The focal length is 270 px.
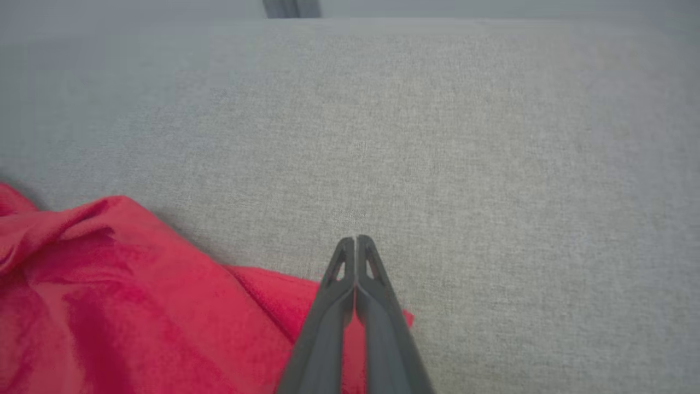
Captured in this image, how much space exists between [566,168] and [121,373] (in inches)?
10.28

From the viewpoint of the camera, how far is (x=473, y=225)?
0.152 metres

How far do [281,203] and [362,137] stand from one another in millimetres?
68

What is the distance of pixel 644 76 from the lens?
0.604ft

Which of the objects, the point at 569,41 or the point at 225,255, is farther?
the point at 569,41

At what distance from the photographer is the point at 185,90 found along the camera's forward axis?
21.2 centimetres

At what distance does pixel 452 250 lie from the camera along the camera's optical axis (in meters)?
0.148

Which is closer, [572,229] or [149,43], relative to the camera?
[572,229]

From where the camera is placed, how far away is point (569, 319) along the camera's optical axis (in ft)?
0.435

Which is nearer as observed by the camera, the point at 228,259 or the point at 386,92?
the point at 228,259

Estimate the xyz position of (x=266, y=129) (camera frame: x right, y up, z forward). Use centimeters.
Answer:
(-5.9, 6.3, 18.8)

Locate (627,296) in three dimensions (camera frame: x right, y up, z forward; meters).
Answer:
(0.144, -0.040, 0.134)

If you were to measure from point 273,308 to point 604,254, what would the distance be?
17.4cm

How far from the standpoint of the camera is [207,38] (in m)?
0.241

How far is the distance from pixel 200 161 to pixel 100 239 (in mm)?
73

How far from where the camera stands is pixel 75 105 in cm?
22.0

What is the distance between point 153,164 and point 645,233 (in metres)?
0.308

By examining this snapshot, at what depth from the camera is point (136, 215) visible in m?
0.142

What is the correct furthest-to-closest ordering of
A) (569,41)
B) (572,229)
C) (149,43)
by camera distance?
(149,43)
(569,41)
(572,229)

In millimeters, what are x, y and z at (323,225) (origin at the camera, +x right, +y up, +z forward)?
(-16, -4, 157)

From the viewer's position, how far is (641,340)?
127 millimetres

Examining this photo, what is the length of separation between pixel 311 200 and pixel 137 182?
0.122 meters

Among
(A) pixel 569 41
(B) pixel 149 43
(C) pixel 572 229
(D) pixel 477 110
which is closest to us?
(C) pixel 572 229
